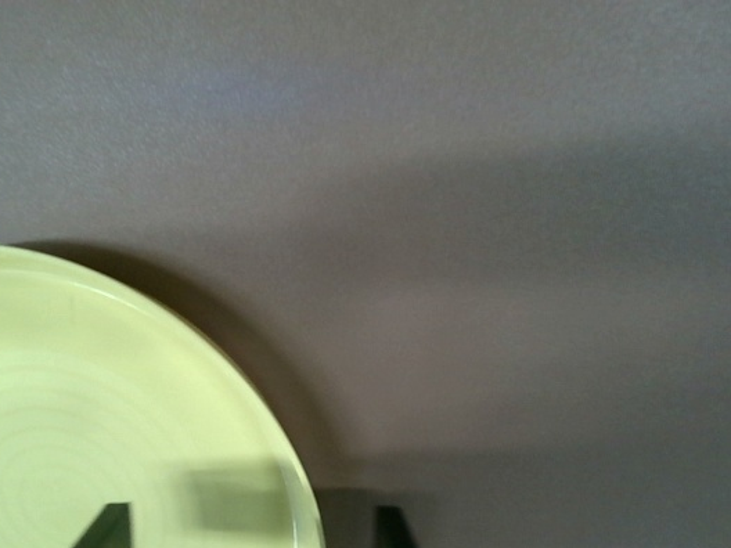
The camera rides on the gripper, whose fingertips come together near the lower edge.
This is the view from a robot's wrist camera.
**From where the fingers are now, what move reaches the yellow plate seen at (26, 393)? Give all three directions. Measure in mm.**
Left: 71 millimetres, up: 41 millimetres, forward: 6 millimetres

